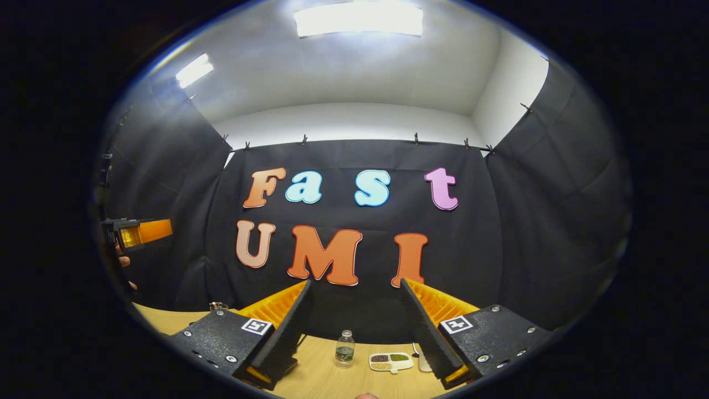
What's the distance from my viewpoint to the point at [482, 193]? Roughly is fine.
85 cm.
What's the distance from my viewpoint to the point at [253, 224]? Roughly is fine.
86 cm.
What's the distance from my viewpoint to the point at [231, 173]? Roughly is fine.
105 cm.
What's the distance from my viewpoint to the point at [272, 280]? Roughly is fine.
74 cm.
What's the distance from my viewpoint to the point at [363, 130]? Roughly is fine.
246 cm.
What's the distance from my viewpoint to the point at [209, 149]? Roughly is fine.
99 cm.
